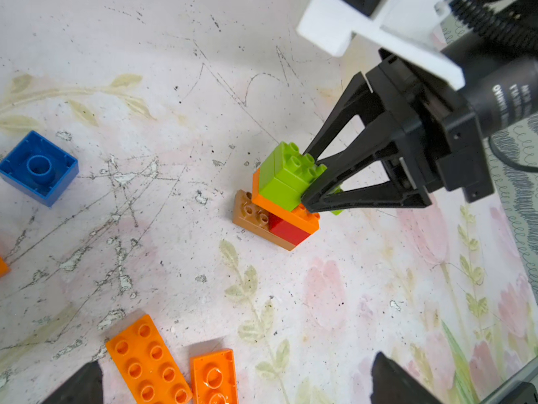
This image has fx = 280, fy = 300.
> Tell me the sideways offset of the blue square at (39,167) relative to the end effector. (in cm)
Relative to the jaws, the side-to-side position of the blue square at (39,167) is 13.0 cm left.
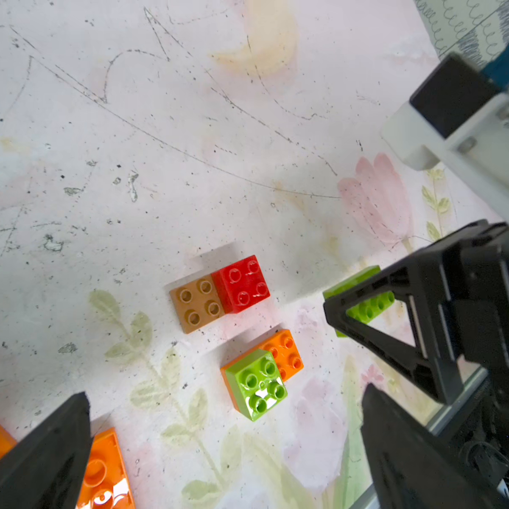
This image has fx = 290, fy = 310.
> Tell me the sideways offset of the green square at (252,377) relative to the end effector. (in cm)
Relative to the jaws, the side-to-side position of the green square at (252,377) is 1.6 cm right.
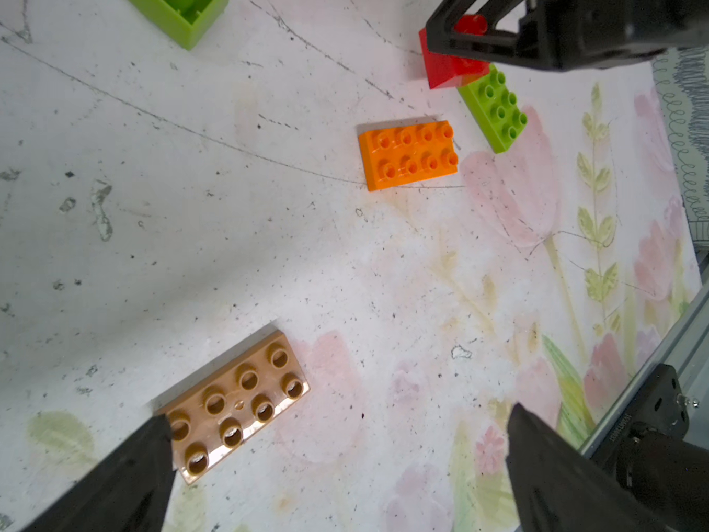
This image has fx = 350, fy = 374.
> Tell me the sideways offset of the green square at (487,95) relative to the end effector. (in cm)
Relative to the jaws, the side-to-side position of the green square at (487,95) is 9.7 cm right.
